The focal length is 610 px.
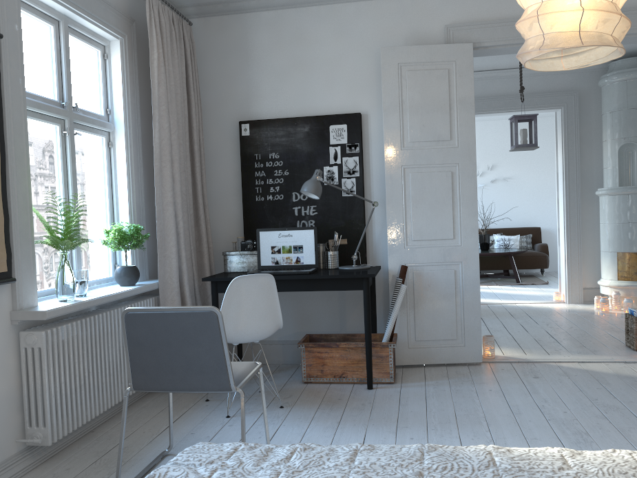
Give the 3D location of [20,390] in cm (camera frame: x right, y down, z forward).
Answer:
(-141, 72, 287)

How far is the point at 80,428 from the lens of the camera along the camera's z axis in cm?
329

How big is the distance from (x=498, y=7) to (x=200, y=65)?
2292 millimetres

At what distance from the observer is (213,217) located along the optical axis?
4.87 m

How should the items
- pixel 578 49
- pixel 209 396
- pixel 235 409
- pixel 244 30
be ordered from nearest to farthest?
pixel 578 49 → pixel 235 409 → pixel 209 396 → pixel 244 30

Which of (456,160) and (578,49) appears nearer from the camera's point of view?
(578,49)

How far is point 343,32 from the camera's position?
4.65m

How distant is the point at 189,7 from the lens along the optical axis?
4737mm

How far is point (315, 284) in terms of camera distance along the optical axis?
4.02 metres

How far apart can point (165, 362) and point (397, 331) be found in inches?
93.0

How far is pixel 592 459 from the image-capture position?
1251 mm

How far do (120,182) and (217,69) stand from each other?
1.35m

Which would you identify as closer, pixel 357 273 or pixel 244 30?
pixel 357 273

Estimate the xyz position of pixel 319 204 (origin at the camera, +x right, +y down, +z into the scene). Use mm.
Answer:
(5, -260, 4669)

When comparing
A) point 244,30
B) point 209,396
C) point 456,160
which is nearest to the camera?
point 209,396

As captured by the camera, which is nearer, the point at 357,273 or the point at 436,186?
the point at 357,273

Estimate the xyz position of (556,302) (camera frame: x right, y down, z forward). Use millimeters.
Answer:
(2874, 763, 7418)

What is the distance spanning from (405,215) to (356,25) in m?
1.49

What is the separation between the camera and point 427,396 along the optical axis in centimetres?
377

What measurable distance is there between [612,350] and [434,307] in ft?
5.01

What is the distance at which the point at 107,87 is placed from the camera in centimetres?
400

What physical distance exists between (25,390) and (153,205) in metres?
1.83

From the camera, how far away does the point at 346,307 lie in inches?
186
